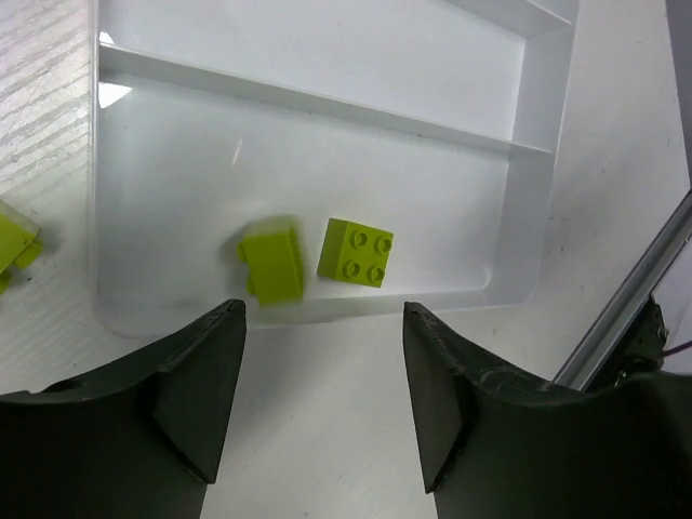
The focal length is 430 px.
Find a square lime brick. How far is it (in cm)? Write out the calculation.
Pixel: (355, 253)
Endpoints: (322, 246), (386, 262)
Apparent size = √((386 − 322)² + (262 − 246)²) = 66 px
Physical size ≈ 3.6 cm
Distance from the camera = focal length × physical size / apparent size = 430 × 3.6 / 66 = 23.5 cm
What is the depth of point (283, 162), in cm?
21.4
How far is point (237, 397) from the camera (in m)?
0.225
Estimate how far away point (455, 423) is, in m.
0.089
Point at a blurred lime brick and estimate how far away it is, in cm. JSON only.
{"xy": [270, 265], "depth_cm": 19.7}
